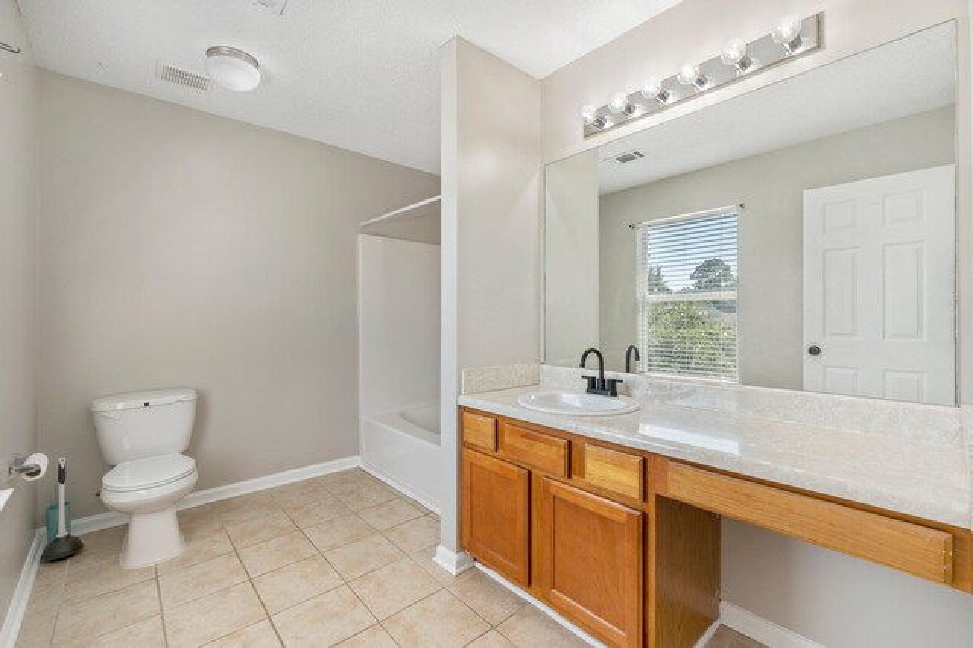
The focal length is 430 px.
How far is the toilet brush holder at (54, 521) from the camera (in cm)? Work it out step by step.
Edges: (53, 503), (56, 538)
True size ≈ 17.1 cm
Apparent size = sqrt((56 - 53)^2 + (538 - 503)^2) = 35 px
Distance = focal length * true size / apparent size = 430 * 17.1 / 35 = 210.1 cm
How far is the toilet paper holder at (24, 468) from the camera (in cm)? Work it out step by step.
Edges: (6, 466), (47, 466)
True size ≈ 14.1 cm
Apparent size = 47 - 6 = 41 px
Distance = focal length * true size / apparent size = 430 * 14.1 / 41 = 147.9 cm
